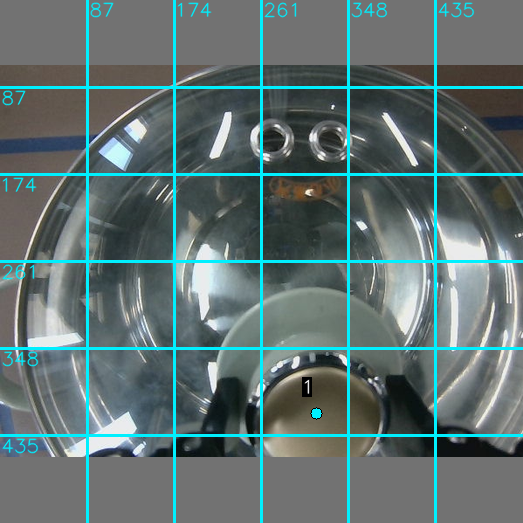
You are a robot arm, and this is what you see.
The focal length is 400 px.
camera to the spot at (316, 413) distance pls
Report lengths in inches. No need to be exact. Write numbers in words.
five inches

